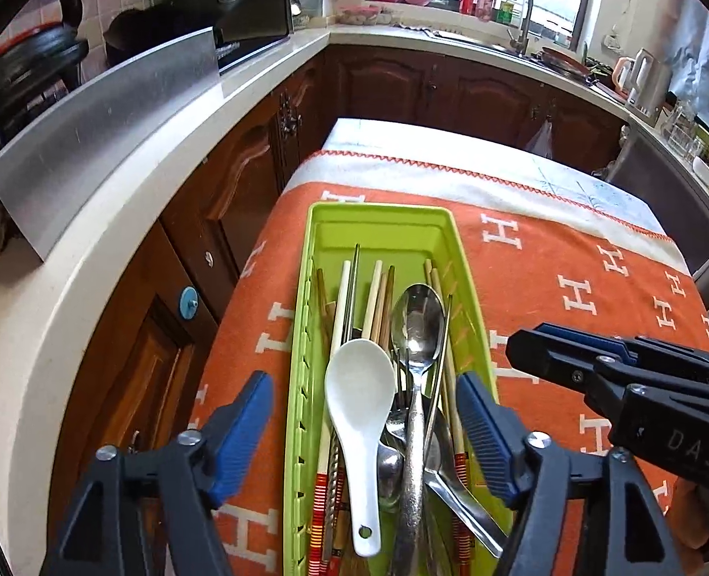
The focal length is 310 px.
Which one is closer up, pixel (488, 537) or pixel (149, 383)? pixel (488, 537)
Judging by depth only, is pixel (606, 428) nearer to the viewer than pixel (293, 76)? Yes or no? Yes.
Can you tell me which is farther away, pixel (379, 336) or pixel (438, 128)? pixel (438, 128)
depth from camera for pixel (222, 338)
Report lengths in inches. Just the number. 9.3
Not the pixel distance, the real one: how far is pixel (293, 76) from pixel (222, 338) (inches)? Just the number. 22.5
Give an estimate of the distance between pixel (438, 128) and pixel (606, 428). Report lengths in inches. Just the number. 39.0
